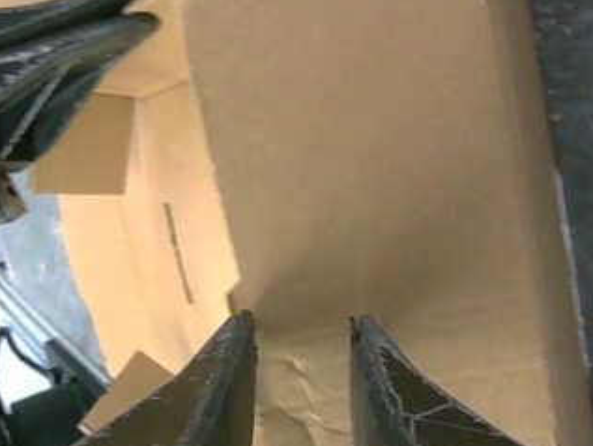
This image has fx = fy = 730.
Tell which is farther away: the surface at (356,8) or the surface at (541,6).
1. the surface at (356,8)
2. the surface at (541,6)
2
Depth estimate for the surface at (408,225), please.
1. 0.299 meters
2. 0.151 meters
2
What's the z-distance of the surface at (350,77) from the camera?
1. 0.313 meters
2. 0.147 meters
2
